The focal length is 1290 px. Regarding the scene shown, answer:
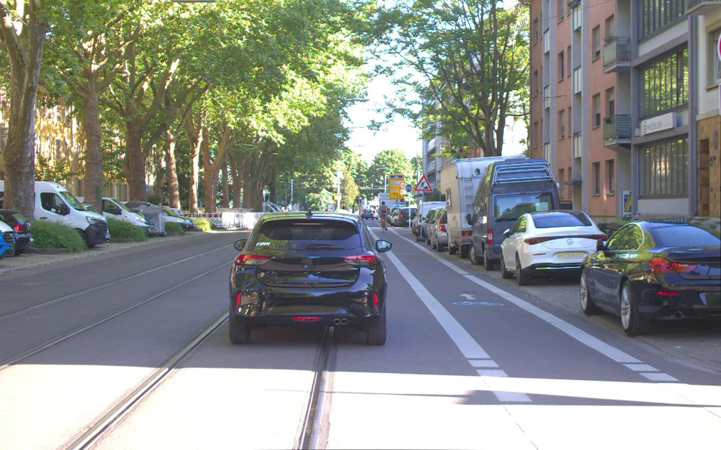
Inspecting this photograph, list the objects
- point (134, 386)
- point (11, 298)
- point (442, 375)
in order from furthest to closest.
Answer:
point (11, 298)
point (442, 375)
point (134, 386)

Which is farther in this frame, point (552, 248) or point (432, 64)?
point (432, 64)

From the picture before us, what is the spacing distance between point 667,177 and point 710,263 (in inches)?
1218

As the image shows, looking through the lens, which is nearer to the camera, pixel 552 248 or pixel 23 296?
pixel 23 296

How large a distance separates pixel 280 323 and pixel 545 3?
6261cm

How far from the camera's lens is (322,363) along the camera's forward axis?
12364 mm

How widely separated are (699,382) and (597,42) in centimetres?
4611

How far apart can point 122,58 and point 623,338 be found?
5112 cm

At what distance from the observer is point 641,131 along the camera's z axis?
47.1 m

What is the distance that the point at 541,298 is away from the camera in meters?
21.8

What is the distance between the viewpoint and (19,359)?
500 inches

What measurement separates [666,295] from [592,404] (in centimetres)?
429

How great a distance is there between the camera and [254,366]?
12.1 metres

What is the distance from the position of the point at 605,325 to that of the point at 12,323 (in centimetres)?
772

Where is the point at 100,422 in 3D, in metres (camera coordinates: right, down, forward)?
(-1.82, 1.42, 9.09)

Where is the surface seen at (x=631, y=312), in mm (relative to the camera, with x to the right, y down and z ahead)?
(3282, 1106, 15457)

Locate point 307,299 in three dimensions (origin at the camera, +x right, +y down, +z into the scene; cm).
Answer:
(-51, 79, 1287)

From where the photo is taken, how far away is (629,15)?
162 ft

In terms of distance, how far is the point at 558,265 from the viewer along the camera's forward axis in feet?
81.5

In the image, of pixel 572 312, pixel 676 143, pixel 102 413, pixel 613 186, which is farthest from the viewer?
pixel 613 186

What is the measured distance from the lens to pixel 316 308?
12929 mm

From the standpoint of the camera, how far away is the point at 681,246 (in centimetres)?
1500

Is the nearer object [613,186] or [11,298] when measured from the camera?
[11,298]
